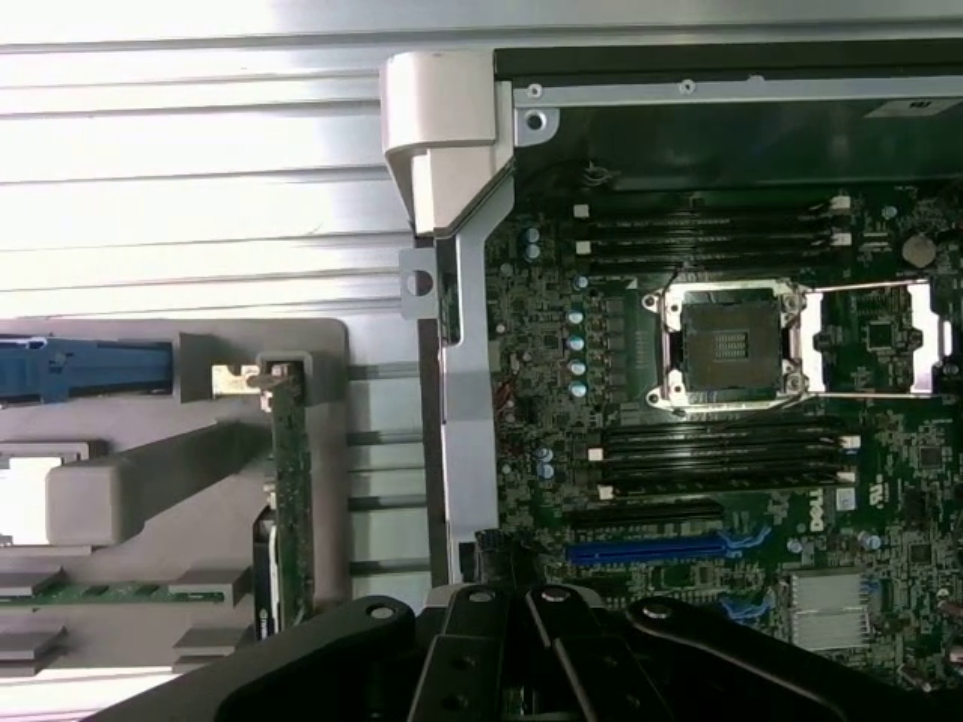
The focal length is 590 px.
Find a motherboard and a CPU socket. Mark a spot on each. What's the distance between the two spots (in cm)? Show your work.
Motherboard: at (727, 369), depth ≈ 34.3 cm
CPU socket: at (730, 331), depth ≈ 34.3 cm
Gap across the image ≈ 2.2 cm
Depth gap = 34.3 − 34.3 = 0.0 cm
Straight-line distance = √(gap across the image² + depth gap²) = √(2.2² + 0.0²) = 2.2 cm
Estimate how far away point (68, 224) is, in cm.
35.1
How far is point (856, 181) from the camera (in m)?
0.338
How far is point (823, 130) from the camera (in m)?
0.246
